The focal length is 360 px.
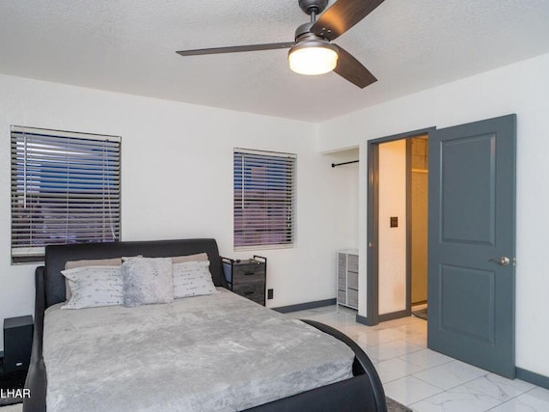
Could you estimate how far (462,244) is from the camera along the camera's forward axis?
3413mm

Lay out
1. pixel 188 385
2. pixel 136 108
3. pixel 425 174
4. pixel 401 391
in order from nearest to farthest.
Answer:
pixel 188 385 < pixel 401 391 < pixel 136 108 < pixel 425 174

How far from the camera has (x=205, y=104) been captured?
4256mm

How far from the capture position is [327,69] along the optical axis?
2.05 metres

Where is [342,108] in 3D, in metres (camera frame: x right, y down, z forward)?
(0.83, -1.21, 4.46)

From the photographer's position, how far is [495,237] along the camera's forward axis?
3174 mm

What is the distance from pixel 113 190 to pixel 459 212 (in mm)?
3508

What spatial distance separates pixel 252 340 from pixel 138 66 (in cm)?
245

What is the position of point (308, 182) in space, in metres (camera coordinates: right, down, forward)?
(0.48, -0.33, 5.17)

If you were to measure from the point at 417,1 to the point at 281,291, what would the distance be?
12.1 ft

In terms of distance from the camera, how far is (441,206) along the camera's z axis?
360 cm

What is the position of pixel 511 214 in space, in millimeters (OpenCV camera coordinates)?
(1995, 73, 3058)

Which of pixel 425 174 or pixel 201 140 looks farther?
pixel 425 174

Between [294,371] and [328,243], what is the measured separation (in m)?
3.54

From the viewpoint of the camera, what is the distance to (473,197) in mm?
3324

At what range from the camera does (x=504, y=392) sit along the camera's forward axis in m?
2.84

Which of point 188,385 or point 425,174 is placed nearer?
point 188,385

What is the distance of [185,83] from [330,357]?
280 centimetres

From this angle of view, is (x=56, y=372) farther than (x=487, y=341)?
No

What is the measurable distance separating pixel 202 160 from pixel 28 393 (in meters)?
3.06

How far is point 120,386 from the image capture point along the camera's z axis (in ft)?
5.27

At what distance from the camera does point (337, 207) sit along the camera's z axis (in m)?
5.46

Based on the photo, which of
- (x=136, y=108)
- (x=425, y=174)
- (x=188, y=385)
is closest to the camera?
(x=188, y=385)
